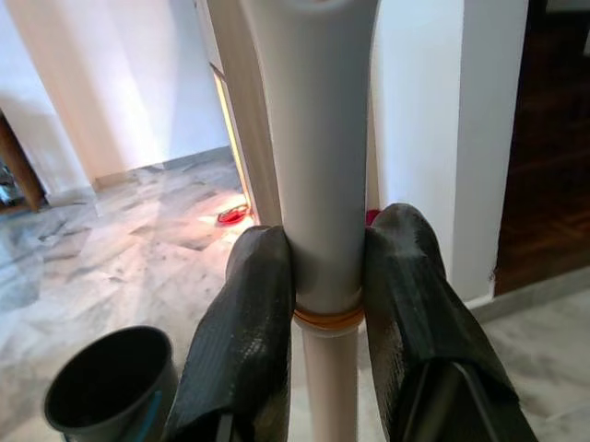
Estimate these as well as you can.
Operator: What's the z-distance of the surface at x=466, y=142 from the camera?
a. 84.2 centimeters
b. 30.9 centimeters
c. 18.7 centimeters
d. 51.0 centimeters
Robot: a
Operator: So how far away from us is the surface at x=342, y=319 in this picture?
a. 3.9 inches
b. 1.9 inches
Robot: a
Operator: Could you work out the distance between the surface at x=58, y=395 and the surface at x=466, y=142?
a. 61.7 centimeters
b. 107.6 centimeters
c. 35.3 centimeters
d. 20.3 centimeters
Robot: b
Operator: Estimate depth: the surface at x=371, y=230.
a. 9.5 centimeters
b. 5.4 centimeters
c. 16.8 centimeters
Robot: a
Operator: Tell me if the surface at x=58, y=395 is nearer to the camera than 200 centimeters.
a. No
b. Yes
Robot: b
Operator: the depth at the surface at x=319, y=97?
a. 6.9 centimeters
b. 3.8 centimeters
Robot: a
